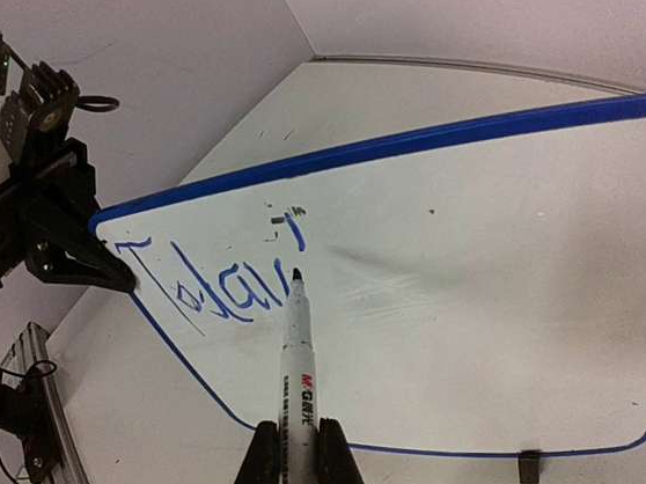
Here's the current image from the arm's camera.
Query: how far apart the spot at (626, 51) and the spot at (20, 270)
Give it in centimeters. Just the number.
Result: 92.2
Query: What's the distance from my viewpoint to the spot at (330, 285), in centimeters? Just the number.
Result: 16.6
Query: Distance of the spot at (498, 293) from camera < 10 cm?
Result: No.
